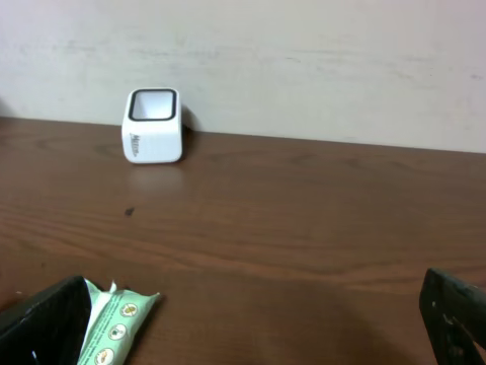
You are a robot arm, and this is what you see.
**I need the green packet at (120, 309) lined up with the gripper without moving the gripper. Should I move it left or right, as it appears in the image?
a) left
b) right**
b

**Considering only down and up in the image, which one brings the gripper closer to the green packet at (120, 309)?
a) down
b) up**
a

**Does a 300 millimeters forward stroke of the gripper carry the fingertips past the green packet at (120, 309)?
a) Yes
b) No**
a

